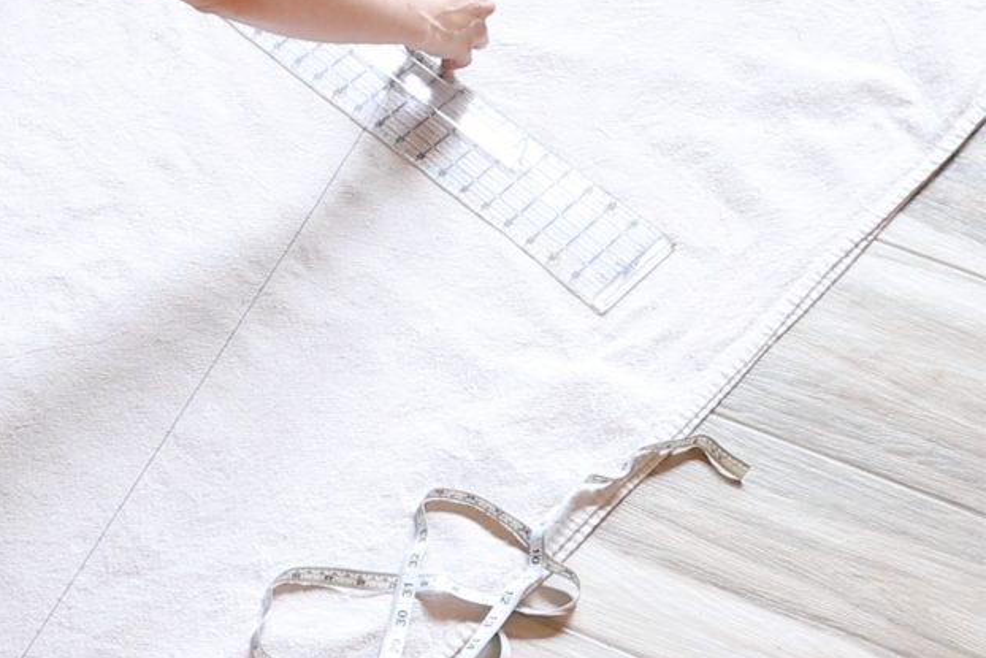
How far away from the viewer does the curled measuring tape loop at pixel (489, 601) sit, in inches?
approximately 57.0 inches
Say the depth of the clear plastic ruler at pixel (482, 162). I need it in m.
approximately 1.580 meters
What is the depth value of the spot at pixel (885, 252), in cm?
approximately 154.6 centimeters
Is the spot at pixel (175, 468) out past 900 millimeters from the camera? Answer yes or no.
yes
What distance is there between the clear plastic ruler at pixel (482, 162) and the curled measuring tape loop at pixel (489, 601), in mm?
approximately 314 millimeters
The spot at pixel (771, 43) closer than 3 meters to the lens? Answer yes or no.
yes
